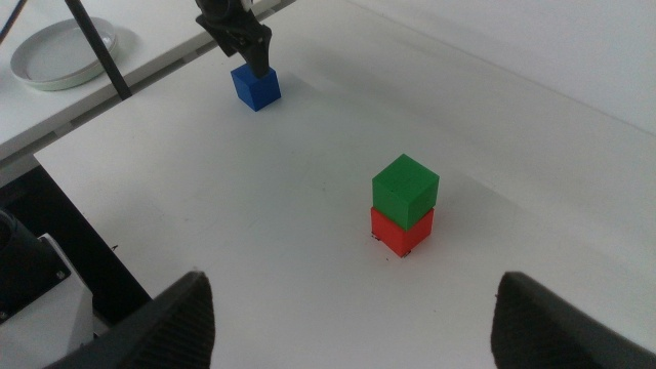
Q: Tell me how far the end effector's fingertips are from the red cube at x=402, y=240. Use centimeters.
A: It measures 39.4 cm.
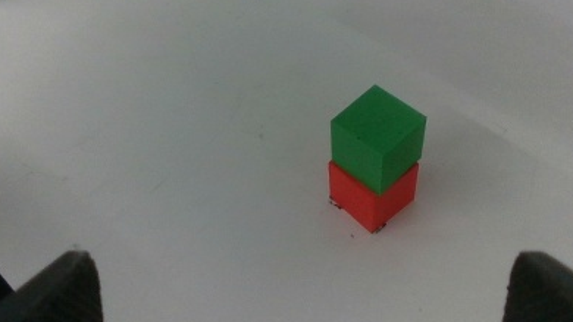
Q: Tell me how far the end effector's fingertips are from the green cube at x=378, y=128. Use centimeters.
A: It measures 35.2 cm.
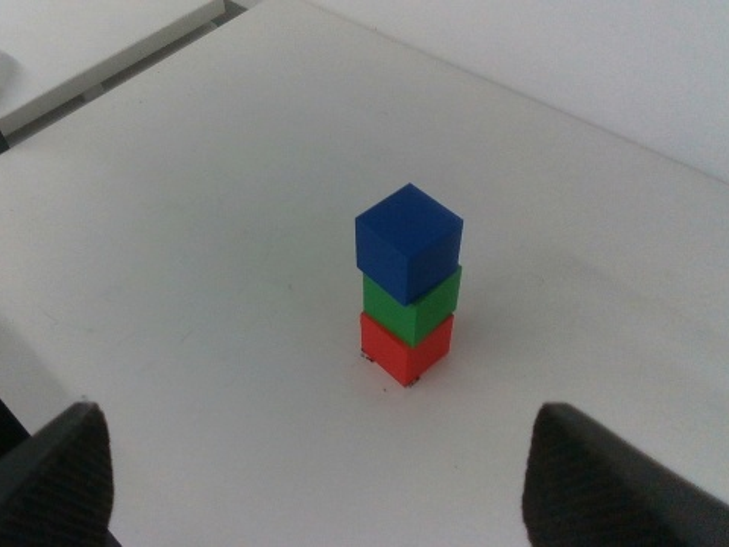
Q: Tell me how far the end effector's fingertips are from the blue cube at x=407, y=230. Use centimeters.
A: It measures 32.5 cm.
